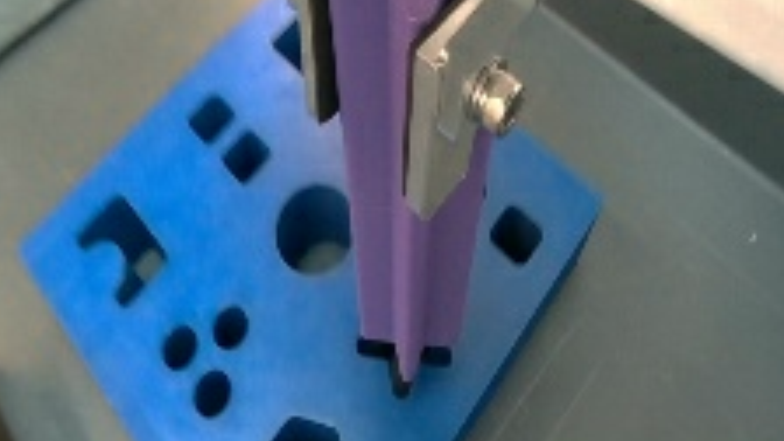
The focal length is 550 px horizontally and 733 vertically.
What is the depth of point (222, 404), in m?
0.281
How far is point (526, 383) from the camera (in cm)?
30.1
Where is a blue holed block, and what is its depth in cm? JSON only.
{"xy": [204, 274], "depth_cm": 28.5}
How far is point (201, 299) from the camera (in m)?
0.280
